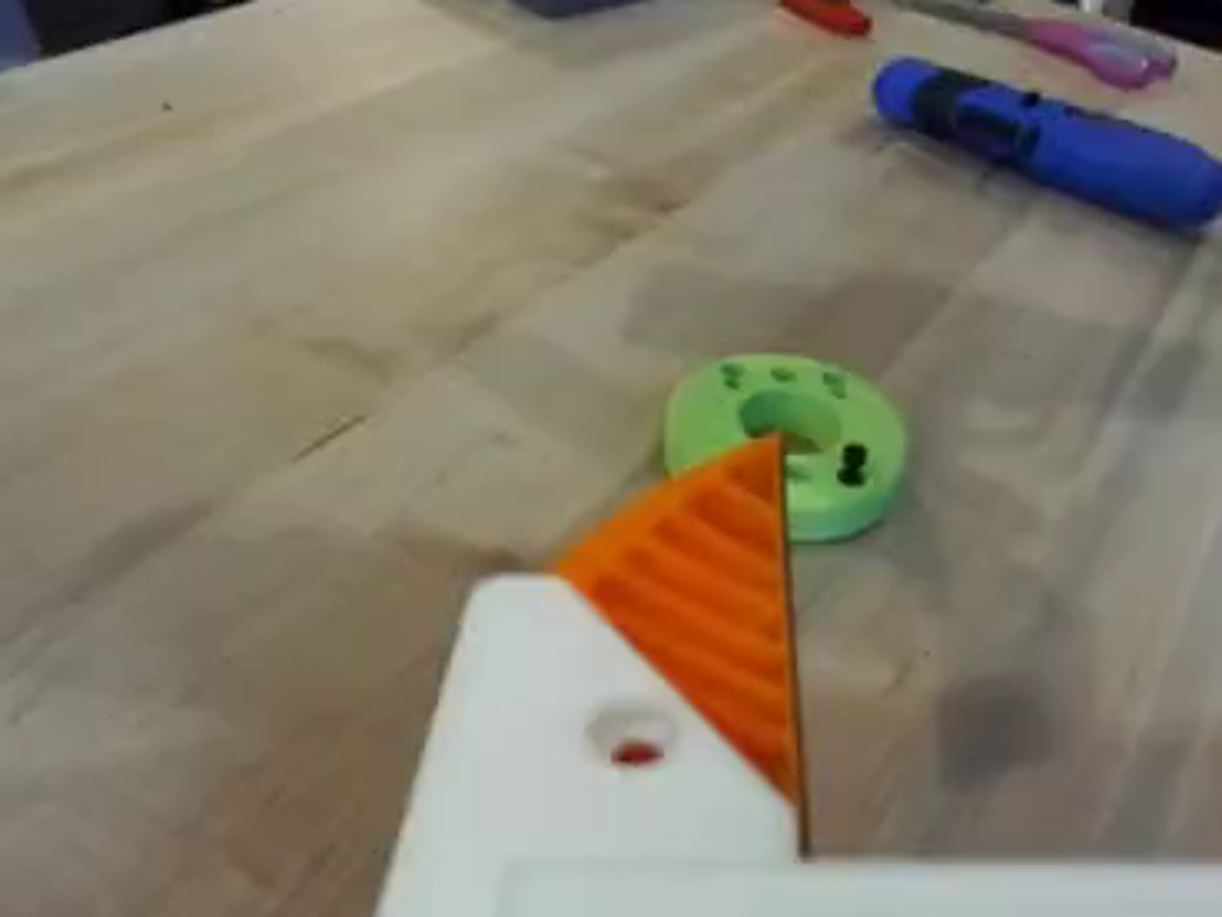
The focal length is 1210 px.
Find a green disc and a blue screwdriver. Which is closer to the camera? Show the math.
Green disc: at (755, 393), depth ≈ 44.5 cm
Blue screwdriver: at (1074, 147), depth ≈ 65.0 cm
Depths: 44.5 < 65.0
Closer: green disc
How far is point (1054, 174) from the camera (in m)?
0.665
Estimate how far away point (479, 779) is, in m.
0.144
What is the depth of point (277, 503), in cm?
38.9
